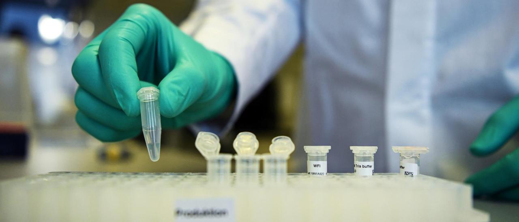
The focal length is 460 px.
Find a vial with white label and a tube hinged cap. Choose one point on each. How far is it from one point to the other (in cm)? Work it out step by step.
Vial with white label: at (410, 159), depth: about 24.5 cm
Tube hinged cap: at (410, 149), depth: about 24.1 cm
Offset in the image plane: about 0.6 cm
Depth offset = 24.5 - 24.1 = 0.4 cm
Total distance = sqrt(offset in the image plane^2 + depth offset^2) = sqrt(0.6^2 + 0.4^2) = 0.7 cm
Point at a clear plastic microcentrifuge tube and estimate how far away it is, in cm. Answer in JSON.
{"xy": [151, 120], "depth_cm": 24.2}
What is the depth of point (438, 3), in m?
0.35
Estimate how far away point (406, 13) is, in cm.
35.2
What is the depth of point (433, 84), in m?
0.35
